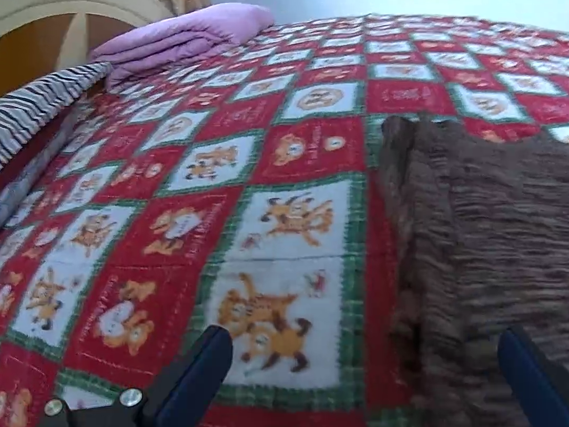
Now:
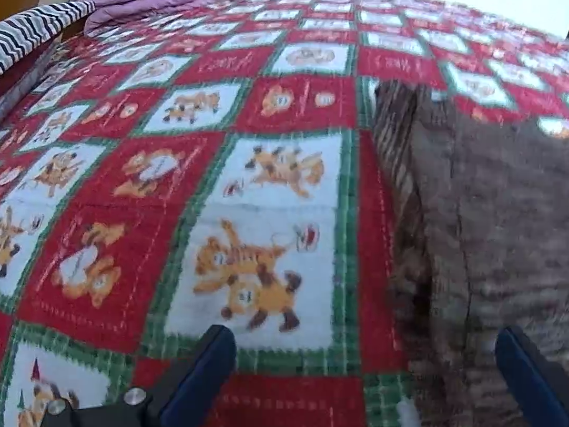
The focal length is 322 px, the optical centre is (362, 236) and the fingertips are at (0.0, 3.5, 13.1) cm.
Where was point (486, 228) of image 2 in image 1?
[481, 246]
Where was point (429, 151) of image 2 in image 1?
[426, 178]
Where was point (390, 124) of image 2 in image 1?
[396, 161]
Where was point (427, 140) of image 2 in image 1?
[425, 167]
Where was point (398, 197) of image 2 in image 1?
[401, 235]
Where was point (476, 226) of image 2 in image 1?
[470, 245]
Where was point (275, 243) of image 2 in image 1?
[288, 291]
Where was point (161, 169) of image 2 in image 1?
[186, 227]
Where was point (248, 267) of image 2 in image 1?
[263, 315]
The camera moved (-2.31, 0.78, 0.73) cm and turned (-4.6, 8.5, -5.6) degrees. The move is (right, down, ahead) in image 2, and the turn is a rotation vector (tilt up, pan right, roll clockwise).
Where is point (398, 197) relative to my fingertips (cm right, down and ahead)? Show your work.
In image 1: (401, 235)
Lens distortion: small
Without the rotation = (401, 235) rotated by (4.6, -8.5, 5.6) degrees = (354, 211)
Shift in x = 354 − 398 = -44 px
Pixels from centre = 354 − 362 = -8 px
Depth = (focal length × move right − pixels from centre × move ahead) ÷ shift = (322 × (-2.31) − (-8) × 0.73) ÷ (-44) = (-743.82 − (-5.84)) ÷ (-44) = -737.98 ÷ (-44) = 16.8 cm
Right of the camera = (x − centre x) × depth ÷ focal length = (398 − 362) × 16.8 ÷ 322 = 1.9 cm
Down from the camera = (y − centre y) × depth ÷ focal length = (197 − 236) × 16.8 ÷ 322 = -2.0 cm
Offset = (right, down, depth) − fingertips = (1.9, -2.0, 16.8) − (0.0, 3.5, 13.1) = (1.9, -5.5, 3.7) cm
Would the fingertips close on that exact spot? no
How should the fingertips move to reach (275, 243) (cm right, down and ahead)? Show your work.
In image 1: (288, 291)
Lens distortion: small
Without the rotation = (288, 291) rotated by (4.6, -8.5, 5.6) degrees = (233, 257)
Shift in x = 233 − 275 = -42 px
Pixels from centre = 233 − 362 = -129 px
Depth = (focal length × move right − pixels from centre × move ahead) ÷ shift = (322 × (-2.31) − (-129) × 0.73) ÷ (-42) = (-743.82 − (-94.17)) ÷ (-42) = -649.65 ÷ (-42) = 15.5 cm
Right of the camera = (x − centre x) × depth ÷ focal length = (275 − 362) × 15.5 ÷ 322 = -4.2 cm
Down from the camera = (y − centre y) × depth ÷ focal length = (243 − 236) × 15.5 ÷ 322 = 0.3 cm
Offset = (right, down, depth) − fingertips = (-4.2, 0.3, 15.5) − (0.0, 3.5, 13.1) = (-4.2, -3.2, 2.4) cm
Would the fingertips close on that exact spot? no
